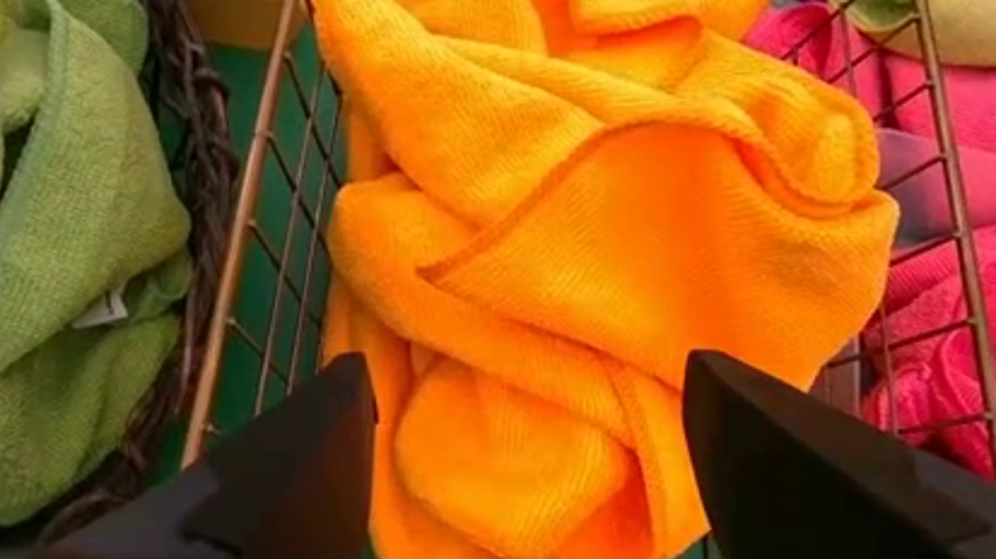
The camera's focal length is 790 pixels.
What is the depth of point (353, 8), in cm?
25.7
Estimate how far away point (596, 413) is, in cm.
23.7
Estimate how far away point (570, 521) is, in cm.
23.3
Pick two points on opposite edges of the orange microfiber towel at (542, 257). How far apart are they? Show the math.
Physical span ≈ 18.2 cm
Endpoints: (328, 314), (876, 169)
Span in the image = √((876 − 328)² + (314 − 169)²) = 567 px
